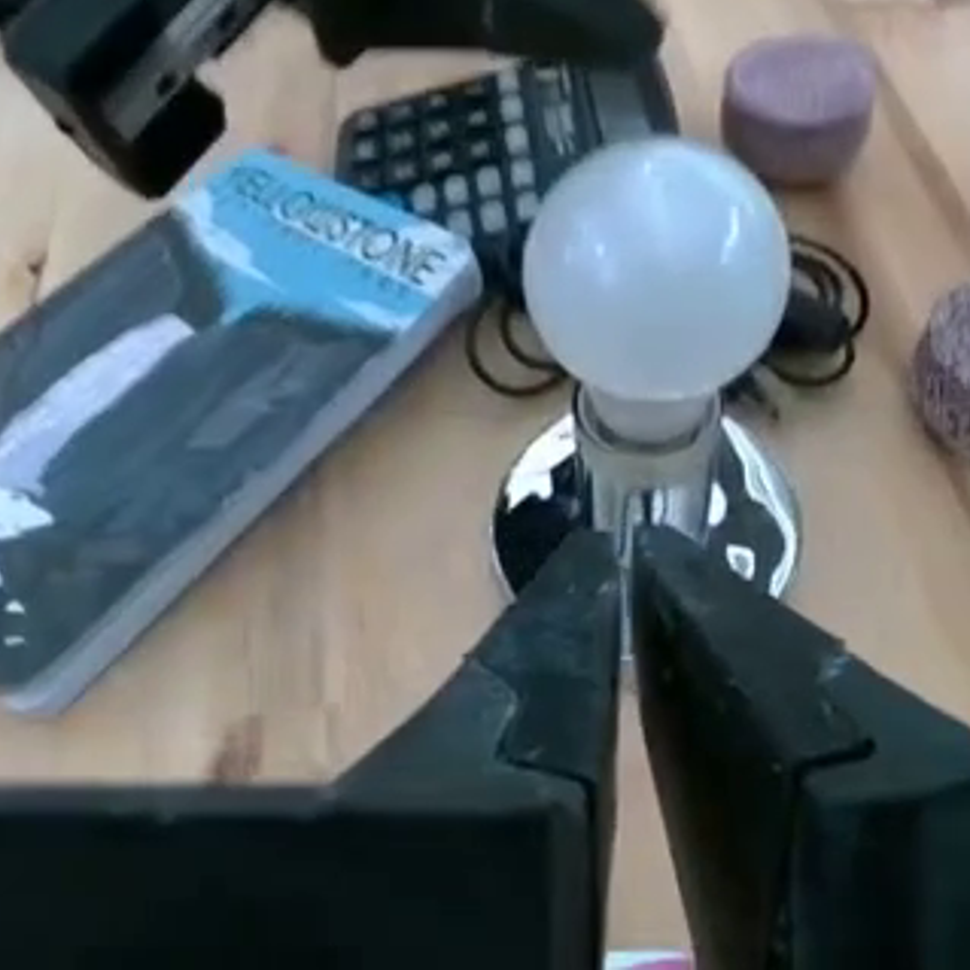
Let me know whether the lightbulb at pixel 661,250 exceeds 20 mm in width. Yes.
